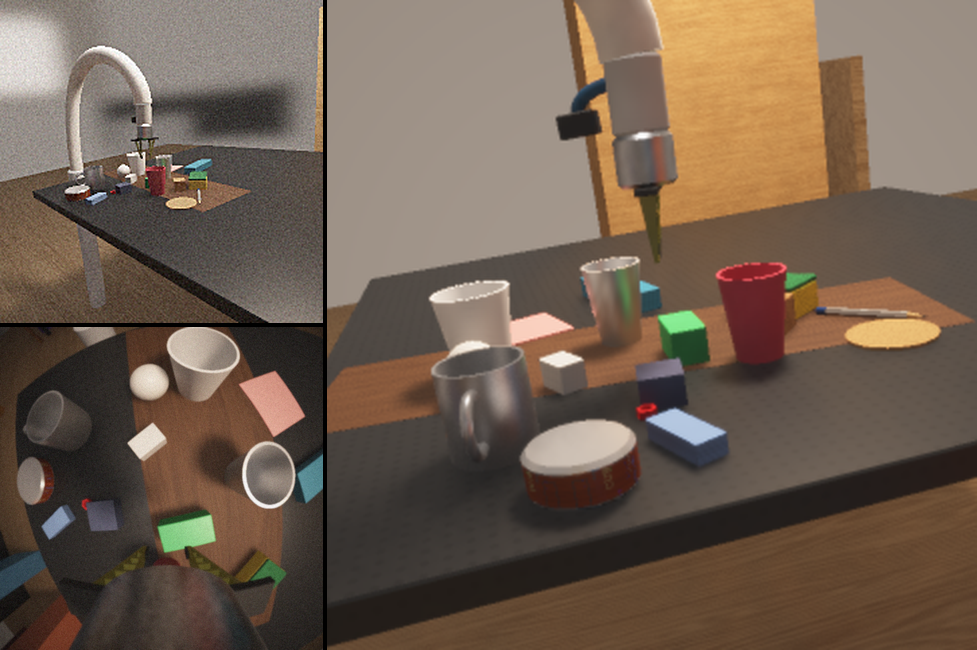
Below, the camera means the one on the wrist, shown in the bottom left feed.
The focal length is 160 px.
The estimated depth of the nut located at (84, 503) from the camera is 10 in.
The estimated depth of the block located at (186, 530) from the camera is 8 in.
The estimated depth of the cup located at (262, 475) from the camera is 8 in.
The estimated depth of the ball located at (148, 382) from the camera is 7 in.
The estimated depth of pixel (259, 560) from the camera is 8 in.
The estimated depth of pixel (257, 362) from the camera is 8 in.
